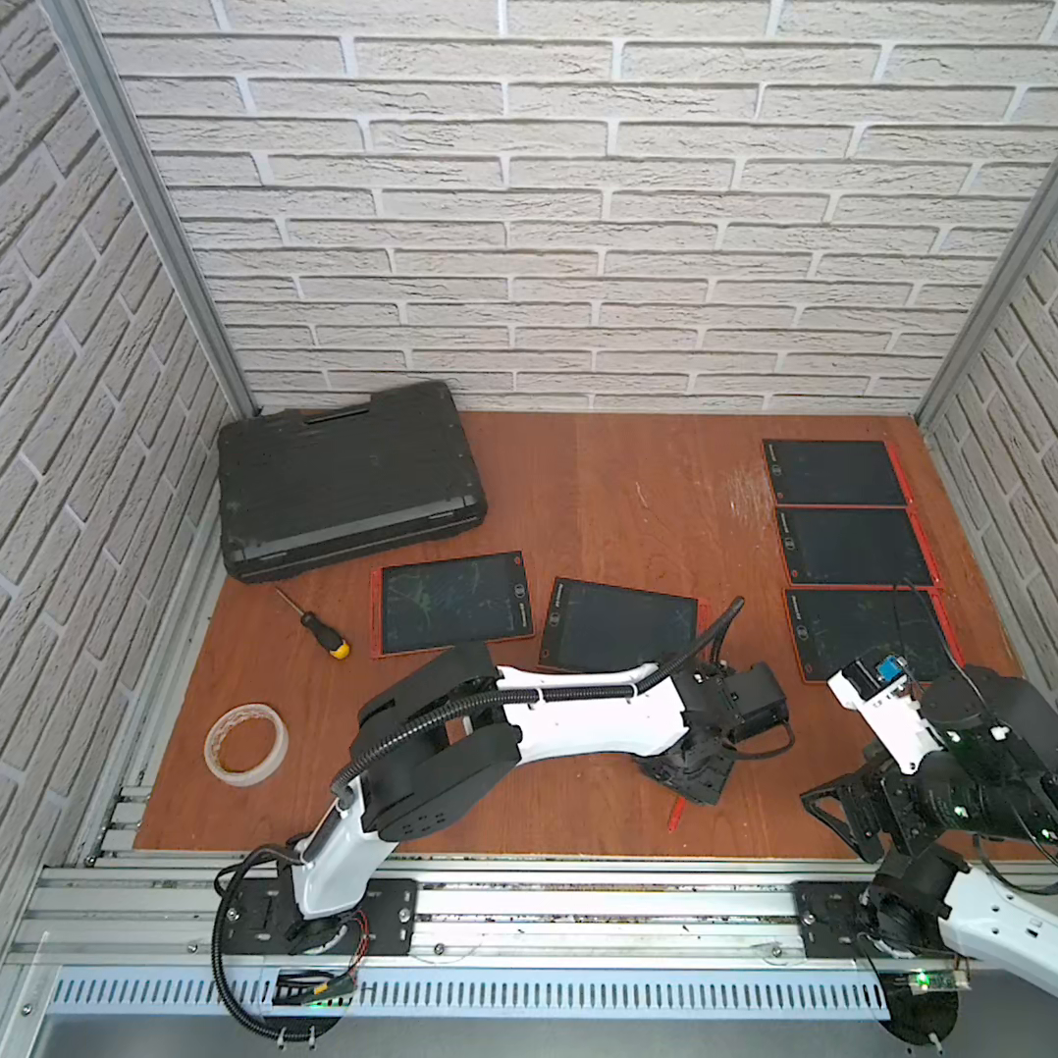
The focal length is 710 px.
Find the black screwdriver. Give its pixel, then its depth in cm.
(339, 649), 93.3 cm
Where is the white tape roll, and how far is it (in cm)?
(233, 714), 87.9 cm
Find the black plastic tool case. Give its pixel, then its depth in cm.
(395, 467), 108.0 cm
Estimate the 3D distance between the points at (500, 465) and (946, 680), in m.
0.732
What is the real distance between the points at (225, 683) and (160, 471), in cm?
31.6
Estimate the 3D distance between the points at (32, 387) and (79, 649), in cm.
30.7
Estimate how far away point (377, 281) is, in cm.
107.4
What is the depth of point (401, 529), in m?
1.006
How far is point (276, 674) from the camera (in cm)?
93.6
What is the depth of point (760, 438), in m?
1.198
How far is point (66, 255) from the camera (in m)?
0.799
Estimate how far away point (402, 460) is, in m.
1.077
